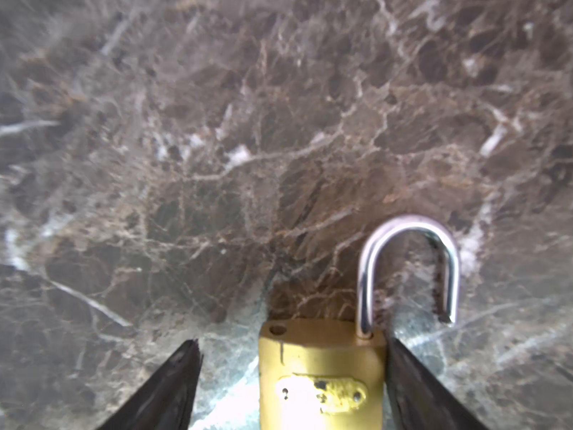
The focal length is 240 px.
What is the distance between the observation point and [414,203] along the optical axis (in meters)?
0.092

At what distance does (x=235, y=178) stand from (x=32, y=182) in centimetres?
9.4

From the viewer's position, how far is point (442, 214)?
0.299 feet

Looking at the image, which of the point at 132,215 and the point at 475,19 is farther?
the point at 132,215

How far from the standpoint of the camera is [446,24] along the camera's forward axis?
8.3 centimetres

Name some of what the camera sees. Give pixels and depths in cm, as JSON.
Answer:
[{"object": "brass padlock", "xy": [319, 372], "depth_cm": 8.2}]

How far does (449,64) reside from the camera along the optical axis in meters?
0.084

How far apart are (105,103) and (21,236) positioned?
0.073m

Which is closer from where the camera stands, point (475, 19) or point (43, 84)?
point (475, 19)

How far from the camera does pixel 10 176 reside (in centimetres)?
11.1

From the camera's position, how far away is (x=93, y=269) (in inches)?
4.40

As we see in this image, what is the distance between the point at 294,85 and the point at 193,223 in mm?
66

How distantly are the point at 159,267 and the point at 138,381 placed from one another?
0.185 feet

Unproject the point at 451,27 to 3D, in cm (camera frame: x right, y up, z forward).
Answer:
(5.7, 6.1, 8.3)

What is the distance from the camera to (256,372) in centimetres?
10.9

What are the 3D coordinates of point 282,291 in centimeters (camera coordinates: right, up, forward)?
(-0.2, -3.1, 10.2)

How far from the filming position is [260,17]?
3.53 inches
